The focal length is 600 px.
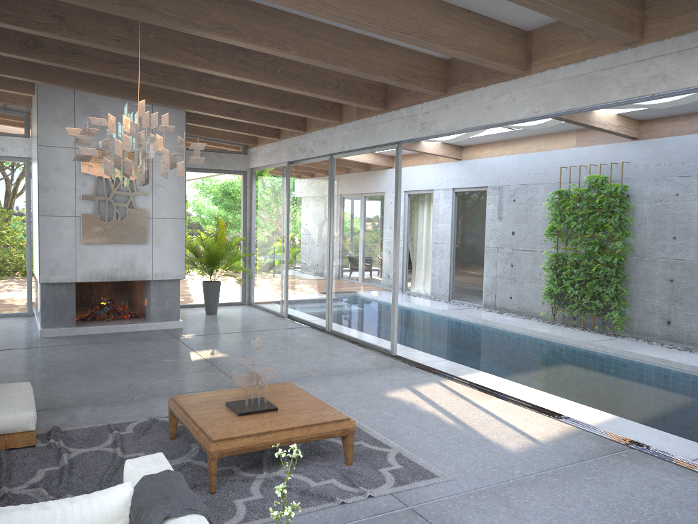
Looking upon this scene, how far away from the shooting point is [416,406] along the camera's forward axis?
5706 mm

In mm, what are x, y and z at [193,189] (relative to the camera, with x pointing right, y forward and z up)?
(-2975, 11599, 1393)

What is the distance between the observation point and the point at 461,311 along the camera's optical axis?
38.9 feet

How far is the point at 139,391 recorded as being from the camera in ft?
19.7

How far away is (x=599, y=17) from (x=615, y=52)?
1.88 ft

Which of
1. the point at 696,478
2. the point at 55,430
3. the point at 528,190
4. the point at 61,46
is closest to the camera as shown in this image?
the point at 696,478

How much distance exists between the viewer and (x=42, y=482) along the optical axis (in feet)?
12.7

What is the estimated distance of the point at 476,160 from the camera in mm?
12517

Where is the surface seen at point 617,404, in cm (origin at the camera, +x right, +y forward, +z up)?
(273, 613, -145)

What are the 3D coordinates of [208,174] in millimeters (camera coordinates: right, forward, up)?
(-2715, 11718, 1698)

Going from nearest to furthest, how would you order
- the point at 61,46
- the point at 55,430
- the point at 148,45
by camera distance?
the point at 55,430
the point at 148,45
the point at 61,46

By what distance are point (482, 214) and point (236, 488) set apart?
9600 mm

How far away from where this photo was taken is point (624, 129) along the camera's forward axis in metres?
9.21

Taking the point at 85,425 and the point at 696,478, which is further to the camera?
the point at 85,425

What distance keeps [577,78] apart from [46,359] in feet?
21.5

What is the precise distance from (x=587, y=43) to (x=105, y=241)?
6894mm

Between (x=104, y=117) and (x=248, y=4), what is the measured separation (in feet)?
13.8

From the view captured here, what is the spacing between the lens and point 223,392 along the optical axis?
4815 millimetres

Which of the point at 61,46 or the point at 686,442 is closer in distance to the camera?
the point at 686,442

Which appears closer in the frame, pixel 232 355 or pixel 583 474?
pixel 583 474

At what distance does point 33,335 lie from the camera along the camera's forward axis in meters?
8.68

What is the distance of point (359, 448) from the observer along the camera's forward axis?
4.61m

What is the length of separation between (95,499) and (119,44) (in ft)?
16.4
